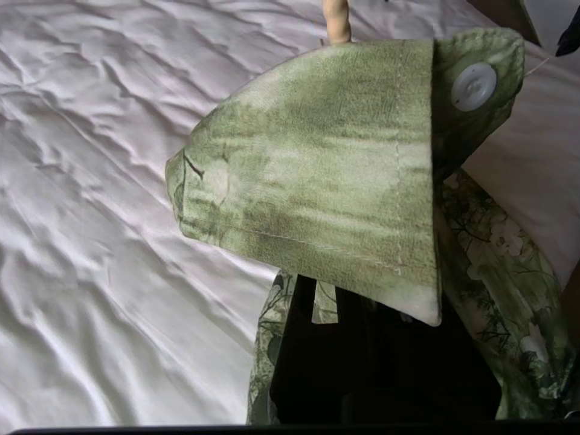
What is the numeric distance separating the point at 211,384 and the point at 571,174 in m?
0.504

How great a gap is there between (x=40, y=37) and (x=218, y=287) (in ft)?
1.350

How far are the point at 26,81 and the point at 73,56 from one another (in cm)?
6.3

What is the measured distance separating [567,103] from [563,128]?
0.158 ft

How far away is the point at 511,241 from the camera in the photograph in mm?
438

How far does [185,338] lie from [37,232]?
0.647ft

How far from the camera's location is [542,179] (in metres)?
0.477

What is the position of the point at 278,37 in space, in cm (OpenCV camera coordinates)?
(-1.6, -25.0, 54.9)

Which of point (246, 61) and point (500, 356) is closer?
point (500, 356)

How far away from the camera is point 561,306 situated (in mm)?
432

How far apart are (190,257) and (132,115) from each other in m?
0.200

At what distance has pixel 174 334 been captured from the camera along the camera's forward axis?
0.379 meters

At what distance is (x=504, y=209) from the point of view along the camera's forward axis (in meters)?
0.454

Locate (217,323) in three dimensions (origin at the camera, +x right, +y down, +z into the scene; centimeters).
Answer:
(-7.2, 10.4, 38.8)

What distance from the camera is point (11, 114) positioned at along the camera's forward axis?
0.483m

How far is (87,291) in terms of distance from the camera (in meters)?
0.401

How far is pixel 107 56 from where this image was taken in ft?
1.717

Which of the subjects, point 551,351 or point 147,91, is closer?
point 551,351

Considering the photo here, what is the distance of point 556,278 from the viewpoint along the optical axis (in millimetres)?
443

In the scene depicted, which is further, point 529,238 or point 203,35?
point 203,35

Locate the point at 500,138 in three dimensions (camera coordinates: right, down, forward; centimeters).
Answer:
(27.5, -10.3, 49.5)
